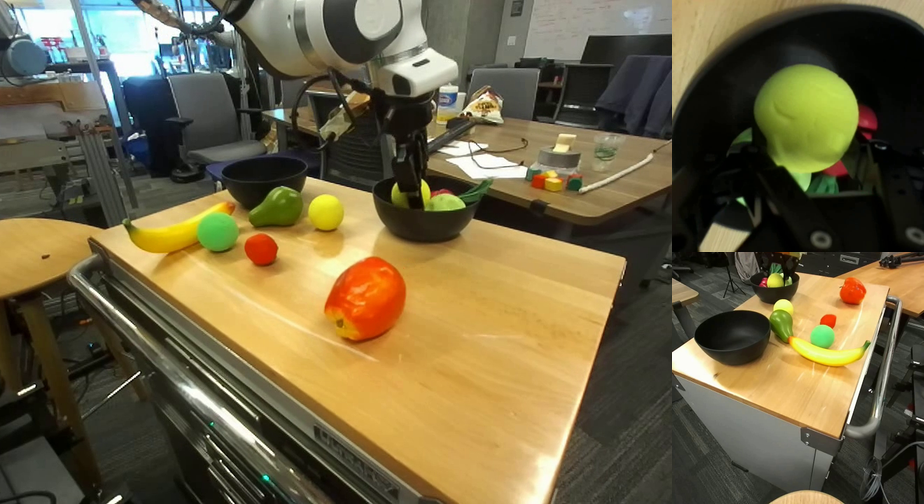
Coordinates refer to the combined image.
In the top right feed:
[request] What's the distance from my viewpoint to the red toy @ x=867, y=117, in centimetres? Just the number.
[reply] 19.3
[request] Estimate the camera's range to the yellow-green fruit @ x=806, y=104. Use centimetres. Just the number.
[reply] 13.2
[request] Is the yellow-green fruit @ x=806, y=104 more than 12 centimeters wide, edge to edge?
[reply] Nope
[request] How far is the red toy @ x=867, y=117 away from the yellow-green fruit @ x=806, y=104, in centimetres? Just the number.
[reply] 8.2
